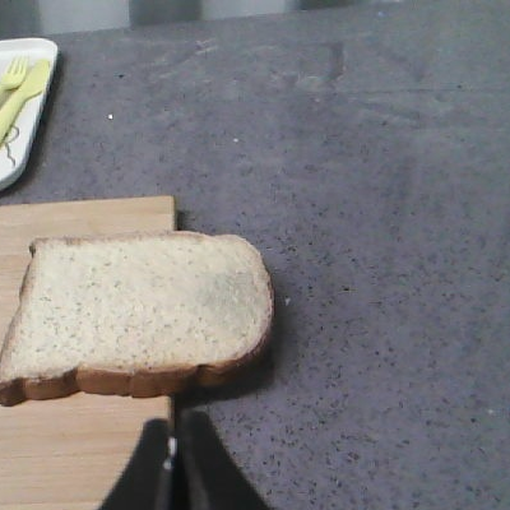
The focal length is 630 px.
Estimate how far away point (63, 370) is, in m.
0.301
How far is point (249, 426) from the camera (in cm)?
30.7
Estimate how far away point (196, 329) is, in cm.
31.2
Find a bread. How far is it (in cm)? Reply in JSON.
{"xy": [139, 315], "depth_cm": 32.2}
